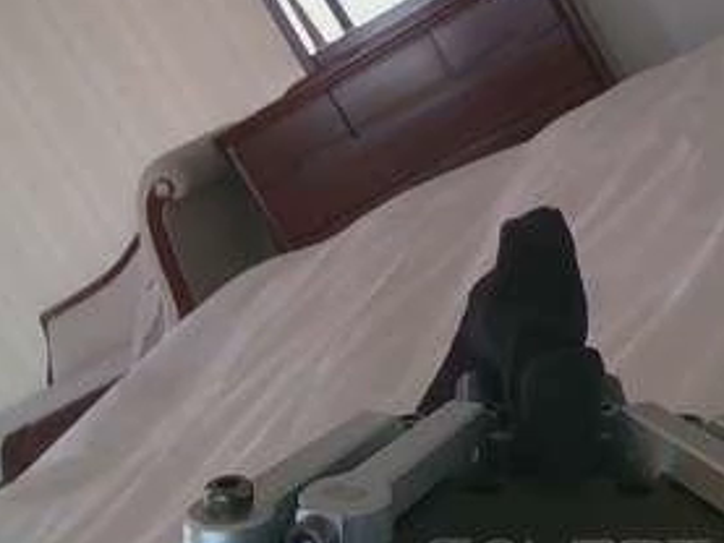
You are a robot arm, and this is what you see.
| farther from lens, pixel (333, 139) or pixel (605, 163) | Pixel (333, 139). |
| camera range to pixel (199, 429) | 0.89 meters. |
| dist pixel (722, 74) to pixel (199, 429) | 0.65 meters. |
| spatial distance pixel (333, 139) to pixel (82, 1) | 1.20 meters. |
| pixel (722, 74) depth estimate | 1.06 meters. |
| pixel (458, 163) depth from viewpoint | 3.02 meters. |
